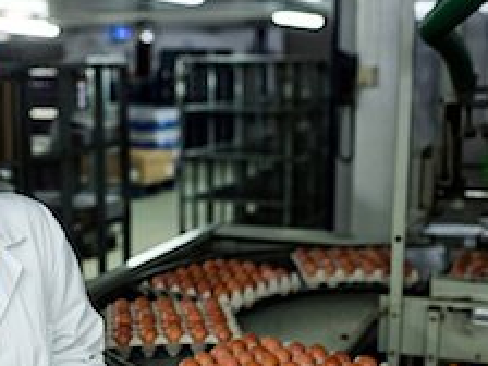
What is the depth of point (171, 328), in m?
2.02
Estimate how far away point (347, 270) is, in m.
2.71
